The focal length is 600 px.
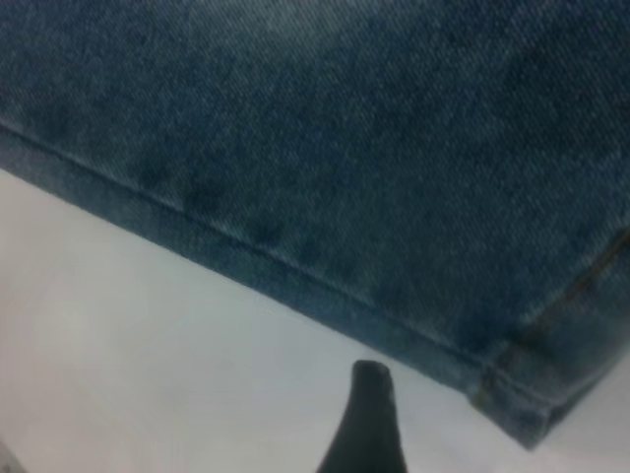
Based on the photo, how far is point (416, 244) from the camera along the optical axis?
15.7cm

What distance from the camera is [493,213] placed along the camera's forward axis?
14.9cm

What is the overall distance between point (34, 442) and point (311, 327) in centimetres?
13.0

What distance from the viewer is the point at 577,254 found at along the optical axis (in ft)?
0.478

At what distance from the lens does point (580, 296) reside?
0.147 meters

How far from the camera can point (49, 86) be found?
0.176m

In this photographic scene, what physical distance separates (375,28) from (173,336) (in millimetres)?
113

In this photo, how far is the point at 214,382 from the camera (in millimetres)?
195

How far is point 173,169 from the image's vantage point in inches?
6.71

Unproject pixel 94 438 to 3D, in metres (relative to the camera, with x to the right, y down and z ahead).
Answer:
(-0.078, 0.071, 0.219)

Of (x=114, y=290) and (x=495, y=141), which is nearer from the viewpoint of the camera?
(x=495, y=141)

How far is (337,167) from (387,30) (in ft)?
0.117

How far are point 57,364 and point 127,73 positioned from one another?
0.108 metres

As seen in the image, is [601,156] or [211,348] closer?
[601,156]

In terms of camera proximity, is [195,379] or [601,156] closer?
[601,156]

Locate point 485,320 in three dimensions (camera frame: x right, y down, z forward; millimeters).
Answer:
(46, 20, 156)

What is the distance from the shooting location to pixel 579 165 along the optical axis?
0.462 feet

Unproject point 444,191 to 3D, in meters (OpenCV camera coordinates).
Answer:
(0.034, -0.013, 0.151)

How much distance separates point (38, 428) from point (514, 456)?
17.2 cm

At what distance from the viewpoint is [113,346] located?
0.202 metres

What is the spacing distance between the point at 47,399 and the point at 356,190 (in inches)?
5.74
